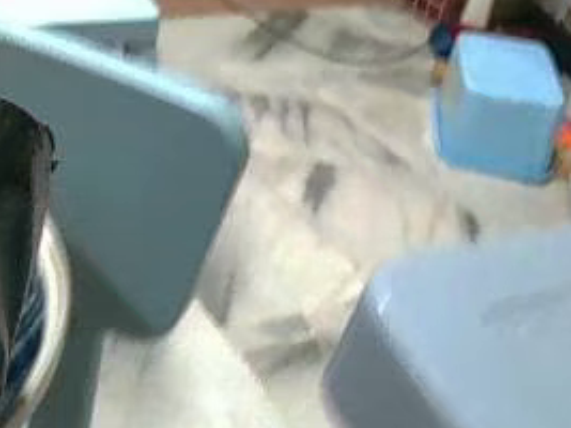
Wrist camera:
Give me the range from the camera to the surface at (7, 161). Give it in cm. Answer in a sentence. The camera is 8.5 cm from the surface at (7, 161).
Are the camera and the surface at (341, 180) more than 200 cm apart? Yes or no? no
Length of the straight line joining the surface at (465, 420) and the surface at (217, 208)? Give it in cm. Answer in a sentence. It comes to 31.3 cm.
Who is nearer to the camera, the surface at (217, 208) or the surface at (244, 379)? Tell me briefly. Going with the surface at (217, 208).
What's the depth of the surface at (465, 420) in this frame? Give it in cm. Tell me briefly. 21.5 cm from the camera.
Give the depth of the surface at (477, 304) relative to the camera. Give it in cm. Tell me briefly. Roughly 24.2 cm from the viewpoint.
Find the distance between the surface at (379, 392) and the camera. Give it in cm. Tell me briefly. Somewhere near 23.6 cm.
